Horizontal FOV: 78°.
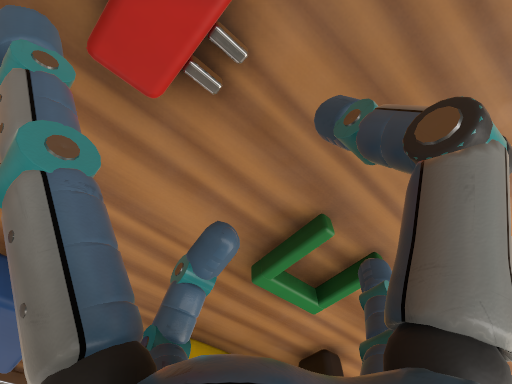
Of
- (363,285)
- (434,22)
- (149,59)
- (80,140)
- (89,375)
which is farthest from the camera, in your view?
(434,22)

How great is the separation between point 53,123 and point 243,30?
173mm

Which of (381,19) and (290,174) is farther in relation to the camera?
(290,174)

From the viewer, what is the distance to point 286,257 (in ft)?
1.012

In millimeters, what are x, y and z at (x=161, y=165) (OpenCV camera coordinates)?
(-80, -22, 267)

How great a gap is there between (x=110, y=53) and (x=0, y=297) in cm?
26.7

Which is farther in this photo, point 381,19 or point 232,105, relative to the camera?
point 232,105

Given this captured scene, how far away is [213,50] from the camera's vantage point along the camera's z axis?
0.213m

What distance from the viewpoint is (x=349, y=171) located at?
0.905ft

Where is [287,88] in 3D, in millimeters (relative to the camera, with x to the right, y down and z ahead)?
(23, -75, 230)

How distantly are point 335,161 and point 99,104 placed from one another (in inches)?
7.49

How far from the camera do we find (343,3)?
0.650 feet

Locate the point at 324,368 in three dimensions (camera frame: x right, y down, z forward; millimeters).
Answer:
(95, 246, 442)

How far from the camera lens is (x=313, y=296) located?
1.184ft

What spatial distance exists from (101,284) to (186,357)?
0.074m

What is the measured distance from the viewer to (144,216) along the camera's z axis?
302mm

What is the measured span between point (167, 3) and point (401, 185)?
0.767ft

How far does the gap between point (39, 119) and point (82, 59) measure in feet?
0.611

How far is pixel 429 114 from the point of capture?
0.064 m

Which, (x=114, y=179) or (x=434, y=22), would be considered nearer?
(x=434, y=22)

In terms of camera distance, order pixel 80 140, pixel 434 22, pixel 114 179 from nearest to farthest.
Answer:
1. pixel 80 140
2. pixel 434 22
3. pixel 114 179

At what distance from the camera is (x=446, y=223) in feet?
0.162

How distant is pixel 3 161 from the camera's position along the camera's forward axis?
58 mm
